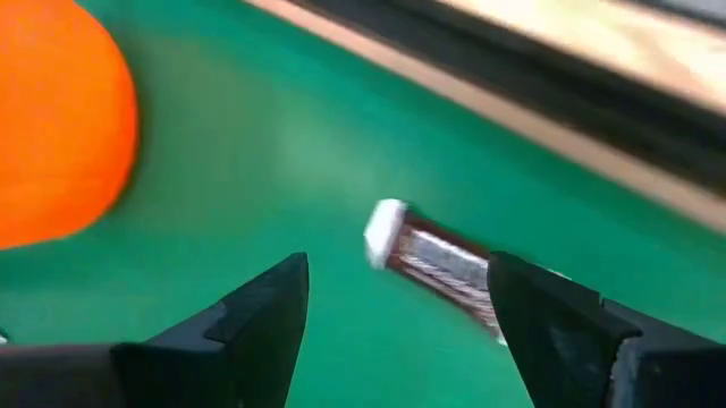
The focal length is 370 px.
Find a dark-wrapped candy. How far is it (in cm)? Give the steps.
Location: (437, 261)
Opposite edges: (432, 290), (462, 239)
Size in the image = √((462 − 432)² + (290 − 239)²) = 59 px
Physical size ≈ 2.4 cm
Distance = focal length × physical size / size in the image = 370 × 2.4 / 59 = 15.1 cm
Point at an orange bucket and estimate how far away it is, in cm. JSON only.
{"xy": [57, 125], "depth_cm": 17.7}
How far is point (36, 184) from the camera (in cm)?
18.0
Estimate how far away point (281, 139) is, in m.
0.187
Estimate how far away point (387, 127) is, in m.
0.162
